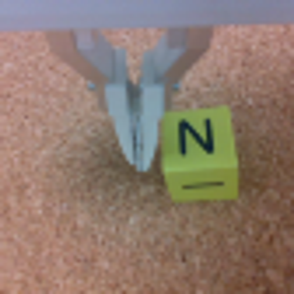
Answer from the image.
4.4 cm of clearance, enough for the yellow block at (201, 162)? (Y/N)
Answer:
Y
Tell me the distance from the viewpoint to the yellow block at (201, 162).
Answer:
16.9 cm.
